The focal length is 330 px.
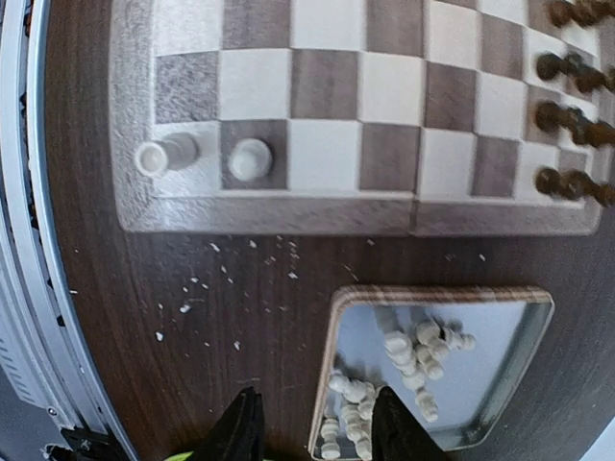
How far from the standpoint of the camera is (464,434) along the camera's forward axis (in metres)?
0.254

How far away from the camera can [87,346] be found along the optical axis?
19.5 cm

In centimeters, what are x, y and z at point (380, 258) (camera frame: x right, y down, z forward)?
(3.9, 1.7, 18.3)

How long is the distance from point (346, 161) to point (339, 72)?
3.9cm

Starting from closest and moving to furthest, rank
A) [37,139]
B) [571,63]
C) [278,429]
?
[571,63] → [37,139] → [278,429]

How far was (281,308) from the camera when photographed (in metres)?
0.190

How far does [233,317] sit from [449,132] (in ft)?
0.518

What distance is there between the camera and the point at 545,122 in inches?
5.16

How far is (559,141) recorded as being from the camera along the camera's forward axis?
0.460ft

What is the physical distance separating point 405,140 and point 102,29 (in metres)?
0.170

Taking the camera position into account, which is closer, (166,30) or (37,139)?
(166,30)

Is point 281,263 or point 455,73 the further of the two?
point 281,263

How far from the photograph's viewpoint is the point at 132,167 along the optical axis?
0.436 ft

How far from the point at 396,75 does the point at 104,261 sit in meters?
0.192

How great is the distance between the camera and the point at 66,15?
0.122 m

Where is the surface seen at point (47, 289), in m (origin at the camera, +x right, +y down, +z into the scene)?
(-0.191, 0.044, 0.179)

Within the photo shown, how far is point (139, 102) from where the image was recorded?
0.123 meters

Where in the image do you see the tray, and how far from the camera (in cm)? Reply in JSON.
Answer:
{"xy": [332, 365], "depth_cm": 19.2}

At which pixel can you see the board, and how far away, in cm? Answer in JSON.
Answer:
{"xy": [288, 209], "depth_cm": 14.4}
